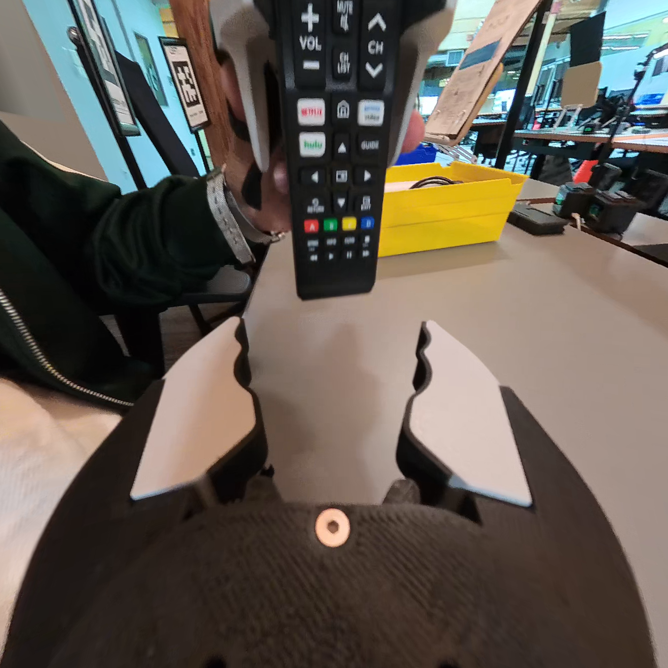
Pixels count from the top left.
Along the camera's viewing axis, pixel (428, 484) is 70 millimeters out.
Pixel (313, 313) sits 349 millimeters from the camera.
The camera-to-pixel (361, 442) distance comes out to 208 millimeters.
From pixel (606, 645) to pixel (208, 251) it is 312 millimeters.
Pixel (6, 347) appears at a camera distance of 191 millimeters.
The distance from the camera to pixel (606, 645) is 42 millimeters.
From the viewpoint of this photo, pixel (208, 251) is 275 millimeters away.
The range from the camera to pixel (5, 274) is 196 millimeters.
